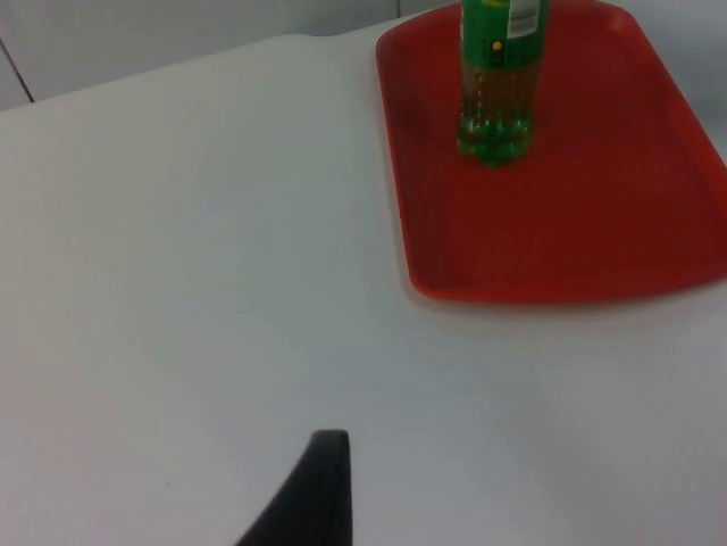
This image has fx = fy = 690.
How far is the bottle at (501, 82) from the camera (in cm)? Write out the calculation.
True size ≈ 5.6 cm
Opposite edges: (462, 81), (535, 84)
Size in the image = √((535 − 462)² + (84 − 81)²) = 73 px
Depth = focal length × true size / size in the image = 690 × 5.6 / 73 = 52.9 cm
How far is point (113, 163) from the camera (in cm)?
62.1
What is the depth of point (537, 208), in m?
0.548
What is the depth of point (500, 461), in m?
0.418
